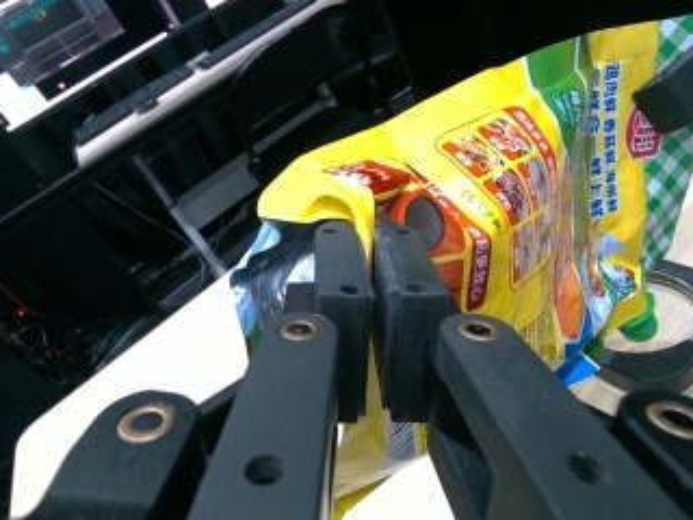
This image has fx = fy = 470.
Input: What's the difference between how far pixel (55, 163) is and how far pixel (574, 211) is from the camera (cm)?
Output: Along the viewing axis, pixel (55, 163) lies beyond pixel (574, 211) by 138.0 cm.
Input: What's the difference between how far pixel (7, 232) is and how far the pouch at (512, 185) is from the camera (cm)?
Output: Along the viewing axis, pixel (7, 232) lies beyond the pouch at (512, 185) by 83.6 cm.
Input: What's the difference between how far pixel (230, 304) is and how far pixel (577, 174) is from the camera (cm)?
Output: Along the viewing axis, pixel (230, 304) lies beyond pixel (577, 174) by 37.6 cm.
